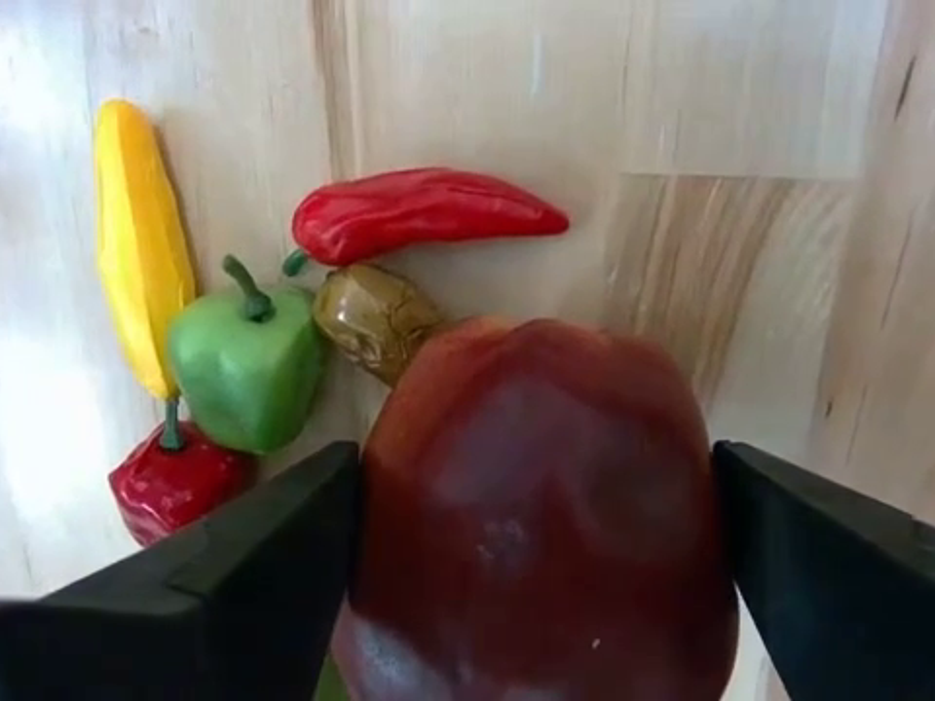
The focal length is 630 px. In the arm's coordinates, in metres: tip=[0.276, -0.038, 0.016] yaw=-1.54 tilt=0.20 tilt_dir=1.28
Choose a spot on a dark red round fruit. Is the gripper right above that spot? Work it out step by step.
Dark red round fruit: pixel (532, 509)
Where the gripper would land: (539, 466)
Error right in the image ≈ 0.002 m
Error up in the image ≈ 0.004 m
Image right, in the arm's axes = (cos(yaw), sin(yaw)) = (cos(-1.54), sin(-1.54)) = (0.031, -1.000)
Image up, in the arm's axes = (-sin(yaw), cos(yaw)) = (1.000, 0.031)
Move = error right × image right + error up × image up = 0.002 × (0.031, -1.000) + 0.004 × (1.000, 0.031) = (0.004, -0.002) m
Goal = tip + move = (0.276, -0.038) + (0.004, -0.002) = (0.280, -0.040) m
Distance to move = √(0.004² + (-0.002)²) = 0.004 m
Lined up (within 0.02 m)? 0.004 < 0.02, so yes
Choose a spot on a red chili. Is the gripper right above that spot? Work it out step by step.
Red chili: pixel (417, 211)
Where the gripper would land: (539, 466)
Error right in the image ≈ -0.026 m
Error up in the image ≈ 0.042 m
Image right, in the arm's axes = (cos(yaw), sin(yaw)) = (cos(-1.54), sin(-1.54)) = (0.031, -1.000)
Image up, in the arm's axes = (-sin(yaw), cos(yaw)) = (1.000, 0.031)
Move = error right × image right + error up × image up = -0.026 × (0.031, -1.000) + 0.042 × (1.000, 0.031) = (0.041, 0.027) m
Goal = tip + move = (0.276, -0.038) + (0.041, 0.027) = (0.317, -0.011) m
Distance to move = √(0.041² + 0.027²) = 0.049 m
Lined up (within 0.02 m)? 0.049 ≥ 0.02, so no
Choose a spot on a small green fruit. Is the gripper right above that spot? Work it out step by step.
Small green fruit: pixel (242, 370)
Where the gripper would land: (539, 466)
Error right in the image ≈ -0.057 m
Error up in the image ≈ 0.013 m
Image right, in the arm's axes = (cos(yaw), sin(yaw)) = (cos(-1.54), sin(-1.54)) = (0.031, -1.000)
Image up, in the arm's axes = (-sin(yaw), cos(yaw)) = (1.000, 0.031)
Move = error right × image right + error up × image up = -0.057 × (0.031, -1.000) + 0.013 × (1.000, 0.031) = (0.011, 0.057) m
Goal = tip + move = (0.276, -0.038) + (0.011, 0.057) = (0.287, 0.019) m
Distance to move = √(0.011² + 0.057²) = 0.058 m
Lined up (within 0.02 m)? 0.058 ≥ 0.02, so no
